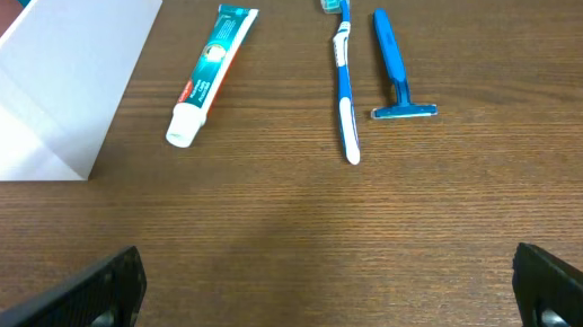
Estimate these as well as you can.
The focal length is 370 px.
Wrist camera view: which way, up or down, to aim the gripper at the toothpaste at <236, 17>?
up
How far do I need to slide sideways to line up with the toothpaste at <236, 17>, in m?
left: 0.072
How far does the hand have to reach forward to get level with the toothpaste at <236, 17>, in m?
0.250
